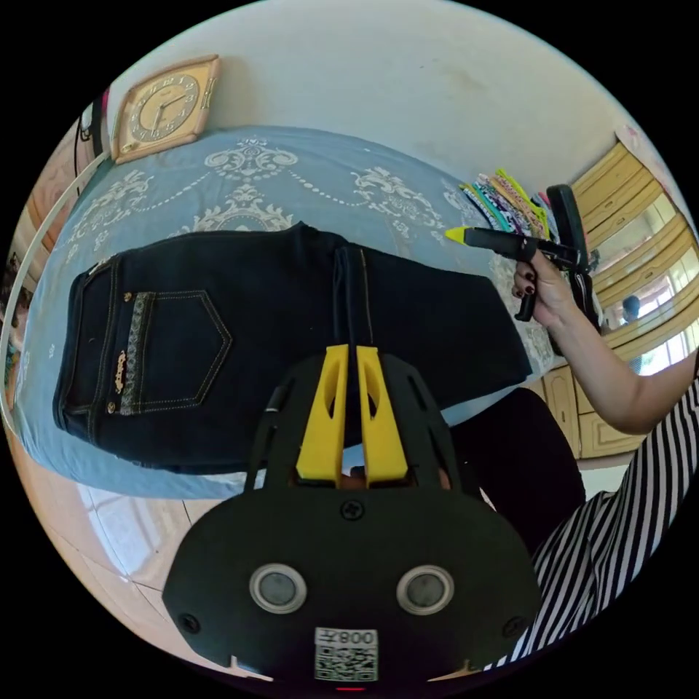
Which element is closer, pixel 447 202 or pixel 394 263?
pixel 394 263

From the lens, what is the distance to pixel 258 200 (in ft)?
1.129

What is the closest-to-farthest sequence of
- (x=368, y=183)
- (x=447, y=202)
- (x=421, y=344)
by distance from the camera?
(x=421, y=344)
(x=368, y=183)
(x=447, y=202)

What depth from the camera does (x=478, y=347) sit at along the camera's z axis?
0.394 meters

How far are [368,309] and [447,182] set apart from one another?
3.385ft

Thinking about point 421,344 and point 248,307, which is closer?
point 248,307

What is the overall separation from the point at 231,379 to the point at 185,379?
0.211 feet

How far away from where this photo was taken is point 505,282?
2.022 feet

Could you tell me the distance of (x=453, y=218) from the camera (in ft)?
2.028

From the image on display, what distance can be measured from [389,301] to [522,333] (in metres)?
0.551

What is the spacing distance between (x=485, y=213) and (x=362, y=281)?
1.046m

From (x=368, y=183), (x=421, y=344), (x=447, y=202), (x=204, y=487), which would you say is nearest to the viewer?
(x=204, y=487)

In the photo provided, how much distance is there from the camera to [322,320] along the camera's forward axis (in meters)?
0.300

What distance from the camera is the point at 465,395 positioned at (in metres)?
0.355

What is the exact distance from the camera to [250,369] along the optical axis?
244mm

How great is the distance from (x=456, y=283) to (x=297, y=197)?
0.424 meters

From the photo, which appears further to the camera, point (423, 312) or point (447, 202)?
point (447, 202)

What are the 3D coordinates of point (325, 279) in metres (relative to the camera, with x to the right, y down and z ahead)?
(-0.047, -0.124, 0.315)

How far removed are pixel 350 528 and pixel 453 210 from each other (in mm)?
968

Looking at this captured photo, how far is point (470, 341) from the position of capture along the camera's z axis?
1.280ft

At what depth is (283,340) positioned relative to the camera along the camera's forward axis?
0.270m

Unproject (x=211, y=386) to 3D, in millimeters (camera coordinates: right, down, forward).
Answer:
(-181, 38, 220)

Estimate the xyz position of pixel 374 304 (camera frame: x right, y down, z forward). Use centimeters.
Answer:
(3.3, -8.6, 33.1)
